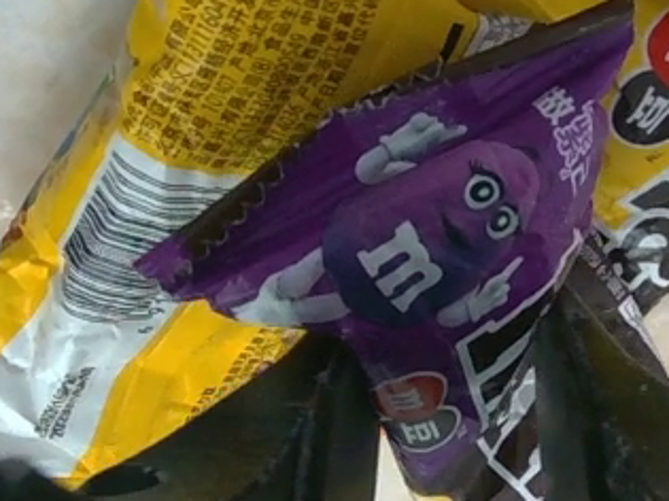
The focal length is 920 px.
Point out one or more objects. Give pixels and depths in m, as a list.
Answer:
- crumpled yellow bag [181, 119]: 0.108 m
- purple candy bag [425, 228]: 0.105 m

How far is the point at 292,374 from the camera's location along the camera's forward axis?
0.102 metres

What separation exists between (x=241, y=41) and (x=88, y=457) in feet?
0.286

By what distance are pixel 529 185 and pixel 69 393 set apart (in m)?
0.080

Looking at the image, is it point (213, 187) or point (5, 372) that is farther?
point (5, 372)

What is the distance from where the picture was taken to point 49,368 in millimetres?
142

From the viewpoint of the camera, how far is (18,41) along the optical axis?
0.136 meters

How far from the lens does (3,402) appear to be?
147 mm

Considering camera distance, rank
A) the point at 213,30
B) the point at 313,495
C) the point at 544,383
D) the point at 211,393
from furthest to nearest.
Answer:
the point at 211,393, the point at 544,383, the point at 213,30, the point at 313,495

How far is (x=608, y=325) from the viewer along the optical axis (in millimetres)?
129

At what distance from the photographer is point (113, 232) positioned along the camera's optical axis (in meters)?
0.122

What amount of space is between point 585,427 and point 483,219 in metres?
0.027

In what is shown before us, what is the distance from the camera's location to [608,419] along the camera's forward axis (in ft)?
0.281

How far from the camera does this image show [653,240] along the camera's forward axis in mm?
150

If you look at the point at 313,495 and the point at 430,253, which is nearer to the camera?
the point at 313,495

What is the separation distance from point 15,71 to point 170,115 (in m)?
0.044

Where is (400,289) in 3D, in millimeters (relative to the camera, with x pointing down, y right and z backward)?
(5, 8, -109)

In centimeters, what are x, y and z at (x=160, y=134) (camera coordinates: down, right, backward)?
(-1.4, -2.0, -10.9)
